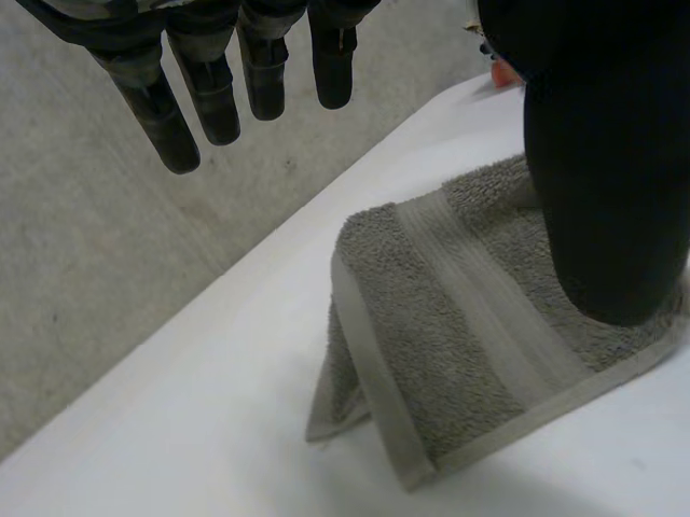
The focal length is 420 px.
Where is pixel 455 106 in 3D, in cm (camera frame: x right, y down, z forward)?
(19.6, -28.1, 75.8)

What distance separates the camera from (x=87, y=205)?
56.9 cm

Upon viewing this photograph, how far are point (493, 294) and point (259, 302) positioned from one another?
0.300m

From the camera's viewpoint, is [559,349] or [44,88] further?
[44,88]

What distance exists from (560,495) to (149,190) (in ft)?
2.023

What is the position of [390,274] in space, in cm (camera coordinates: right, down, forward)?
(3.0, 0.8, 28.5)

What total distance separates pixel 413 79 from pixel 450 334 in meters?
0.815

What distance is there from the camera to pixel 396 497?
194mm

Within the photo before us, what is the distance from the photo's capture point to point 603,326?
0.674 ft

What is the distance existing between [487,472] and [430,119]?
0.700 meters

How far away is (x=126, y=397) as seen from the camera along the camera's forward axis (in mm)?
466

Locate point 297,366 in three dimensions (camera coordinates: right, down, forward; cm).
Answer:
(-3.8, 8.1, 32.9)

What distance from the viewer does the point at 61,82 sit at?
54.8 cm

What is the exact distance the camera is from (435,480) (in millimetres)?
190

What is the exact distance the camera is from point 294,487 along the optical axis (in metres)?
0.232

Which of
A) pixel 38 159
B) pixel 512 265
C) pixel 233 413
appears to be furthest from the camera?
pixel 38 159

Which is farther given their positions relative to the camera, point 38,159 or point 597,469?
point 38,159

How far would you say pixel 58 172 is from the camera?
1.801 ft

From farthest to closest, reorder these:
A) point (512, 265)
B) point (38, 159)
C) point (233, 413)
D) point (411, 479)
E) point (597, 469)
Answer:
point (38, 159) > point (233, 413) > point (512, 265) > point (411, 479) > point (597, 469)

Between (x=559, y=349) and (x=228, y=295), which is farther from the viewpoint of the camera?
(x=228, y=295)

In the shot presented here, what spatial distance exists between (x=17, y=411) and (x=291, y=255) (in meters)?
0.397

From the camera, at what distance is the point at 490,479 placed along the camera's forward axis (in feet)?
0.585
